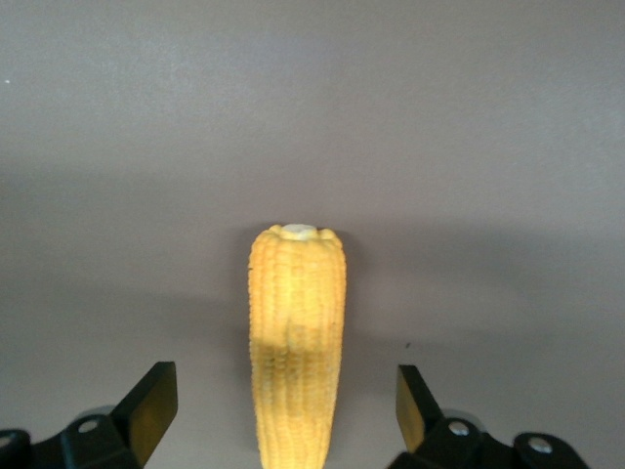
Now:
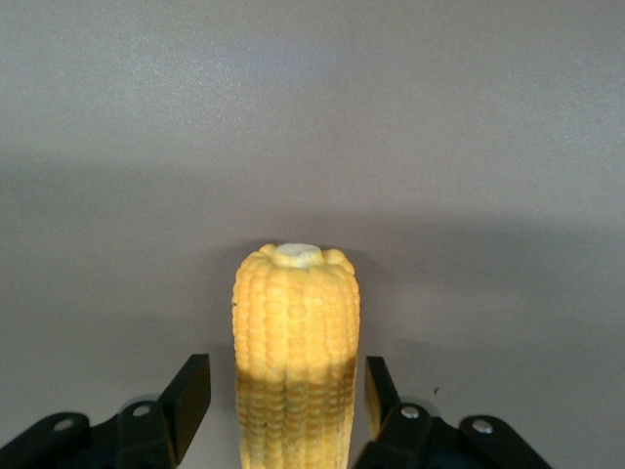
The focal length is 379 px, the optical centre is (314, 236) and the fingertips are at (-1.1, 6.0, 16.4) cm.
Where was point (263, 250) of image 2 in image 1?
[272, 229]
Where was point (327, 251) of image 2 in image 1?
[321, 230]
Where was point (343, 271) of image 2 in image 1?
[333, 244]
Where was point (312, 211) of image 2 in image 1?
[310, 200]
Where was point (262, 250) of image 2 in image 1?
[271, 229]
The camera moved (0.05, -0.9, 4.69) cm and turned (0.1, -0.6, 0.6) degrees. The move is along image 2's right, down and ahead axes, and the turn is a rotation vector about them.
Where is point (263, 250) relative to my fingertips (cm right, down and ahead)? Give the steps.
Match in image 1: (272, 229)
Lens distortion: small
Corrected for the turn = (272, 229) rotated by (-0.1, 0.6, -0.6) degrees = (276, 230)
Shift in y = 230 − 250 = -20 px
Pixels from centre = 230 − 236 = -6 px
Depth = (focal length × move down − pixels from centre × move ahead) / shift = (379 × (-0.9) − (-6) × 4.69) / (-20) = (-341.1 − (-28.14)) / (-20) = -312.96 / (-20) = 15.6 cm
Right of the camera = (x − centre x) × depth / focal length = (263 − 314) × 15.6 / 379 = -2.1 cm
Down from the camera = (y − centre y) × depth / focal length = (250 − 236) × 15.6 / 379 = 0.6 cm
Offset = (right, down, depth) − fingertips = (-2.1, 0.6, 15.6) − (-1.1, 6.0, 16.4) = (-1.0, -5.4, -0.8) cm
Between the fingers? no
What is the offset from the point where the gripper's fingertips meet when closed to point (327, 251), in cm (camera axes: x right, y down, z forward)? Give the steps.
Match in image 1: (321, 230)
Lens distortion: small
Corrected for the turn = (321, 230) rotated by (-0.1, 0.6, -0.6) degrees = (325, 231)
Shift in y = 231 − 251 = -20 px
Pixels from centre = 231 − 236 = -5 px
Depth = (focal length × move down − pixels from centre × move ahead) / shift = (379 × (-0.9) − (-5) × 4.69) / (-20) = (-341.1 − (-23.45)) / (-20) = -317.65 / (-20) = 15.9 cm
Right of the camera = (x − centre x) × depth / focal length = (327 − 314) × 15.9 / 379 = 0.5 cm
Down from the camera = (y − centre y) × depth / focal length = (251 − 236) × 15.9 / 379 = 0.6 cm
Offset = (right, down, depth) − fingertips = (0.5, 0.6, 15.9) − (-1.1, 6.0, 16.4) = (1.6, -5.4, -0.5) cm
Between the fingers? no
